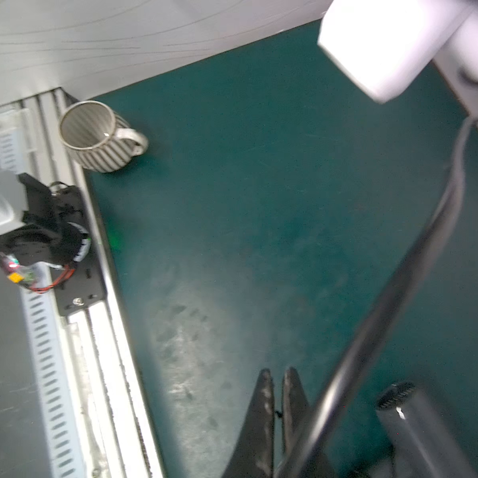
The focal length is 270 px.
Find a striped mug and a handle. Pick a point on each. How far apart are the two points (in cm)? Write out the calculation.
Striped mug: at (101, 142), depth ≈ 46.2 cm
Handle: at (125, 133), depth ≈ 44.0 cm
Difference across the image ≈ 5.4 cm
Depth difference = 46.2 - 44.0 = 2.2 cm
Total distance = √(difference across the image² + depth difference²) = √(5.4² + 2.2²) = 5.8 cm
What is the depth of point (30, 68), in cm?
47.8
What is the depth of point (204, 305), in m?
0.432
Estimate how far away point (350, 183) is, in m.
0.499
